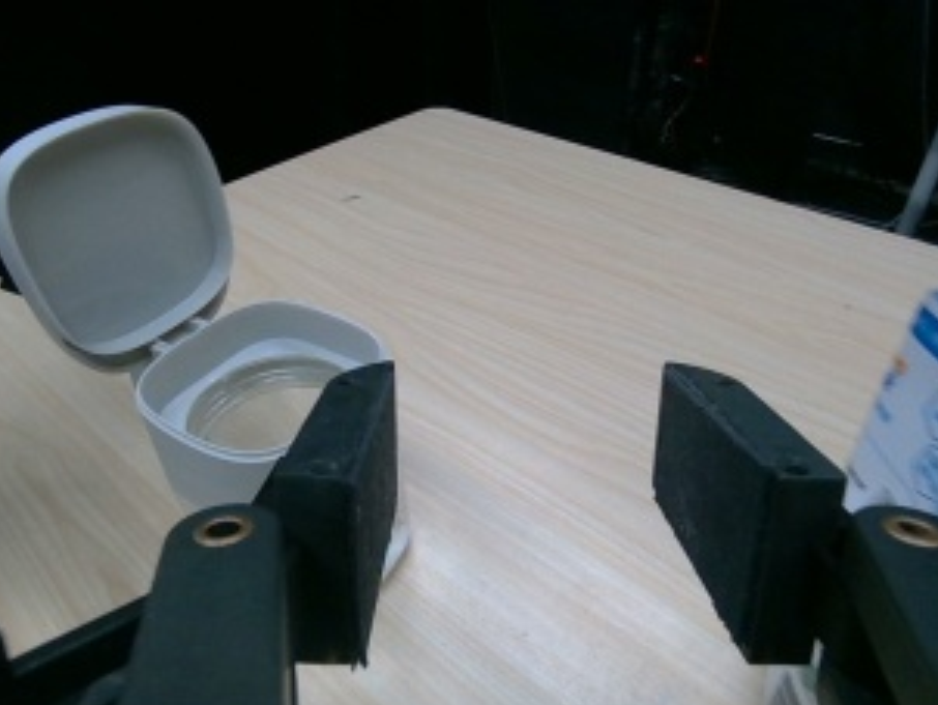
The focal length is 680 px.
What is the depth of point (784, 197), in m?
1.687
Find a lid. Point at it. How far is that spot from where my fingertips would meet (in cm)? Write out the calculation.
Where the fingertips would meet: at (524, 411), depth ≈ 11.2 cm
Lid: at (104, 197), depth ≈ 21.4 cm
Ahead = object depth − fingertip depth = 21.4 − 11.2 = 10.2 cm
Right of the fingertips ≈ -12.6 cm
Down from the fingertips ≈ -6.2 cm
Total distance = √(ahead² + right² + down²) = √(10.2² + (-12.6)² + (-6.2)²) = 17.4 cm
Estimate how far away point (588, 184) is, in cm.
57.8
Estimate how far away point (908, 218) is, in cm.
148.8
